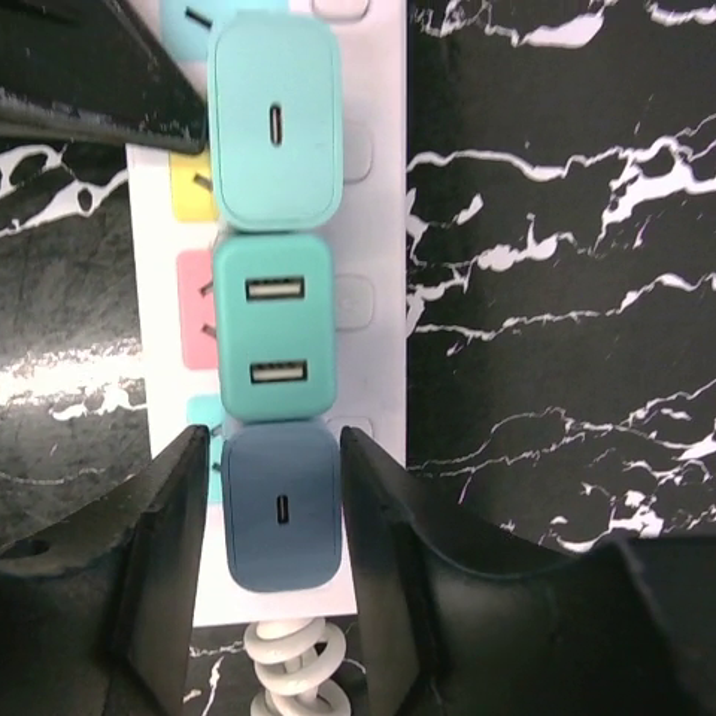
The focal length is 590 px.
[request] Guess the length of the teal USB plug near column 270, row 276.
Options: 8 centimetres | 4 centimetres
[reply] 4 centimetres
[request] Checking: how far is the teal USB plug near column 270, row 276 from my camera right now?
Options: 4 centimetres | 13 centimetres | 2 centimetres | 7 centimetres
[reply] 13 centimetres
